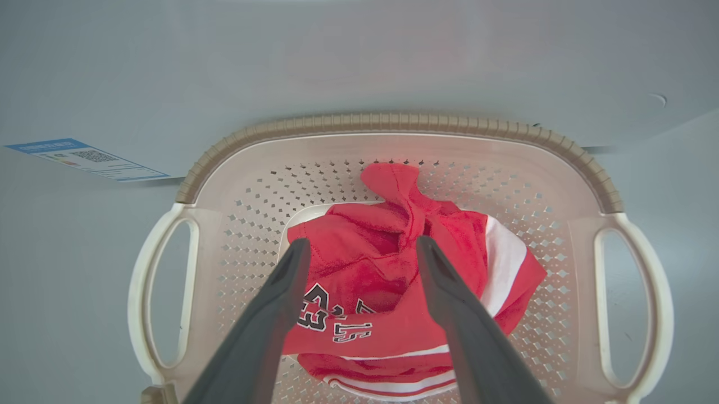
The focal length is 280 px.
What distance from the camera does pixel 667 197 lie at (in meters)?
0.335

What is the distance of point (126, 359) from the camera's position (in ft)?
0.862

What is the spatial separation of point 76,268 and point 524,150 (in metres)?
0.419

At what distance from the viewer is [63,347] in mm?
258

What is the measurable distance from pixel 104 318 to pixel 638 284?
23.45 inches

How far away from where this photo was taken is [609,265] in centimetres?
31.6

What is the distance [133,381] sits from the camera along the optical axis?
26.2 cm

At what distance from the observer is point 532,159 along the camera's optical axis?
17.7 centimetres

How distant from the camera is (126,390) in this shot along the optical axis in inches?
10.21

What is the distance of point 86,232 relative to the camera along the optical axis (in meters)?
0.273

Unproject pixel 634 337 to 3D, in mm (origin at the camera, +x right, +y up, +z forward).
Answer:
(323, -145, 309)

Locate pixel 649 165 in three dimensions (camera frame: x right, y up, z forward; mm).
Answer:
(371, 64, 338)

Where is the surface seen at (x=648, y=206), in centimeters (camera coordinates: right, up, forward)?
(36.2, 1.1, 33.1)

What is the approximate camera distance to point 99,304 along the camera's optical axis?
0.266m

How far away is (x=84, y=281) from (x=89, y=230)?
5.2cm
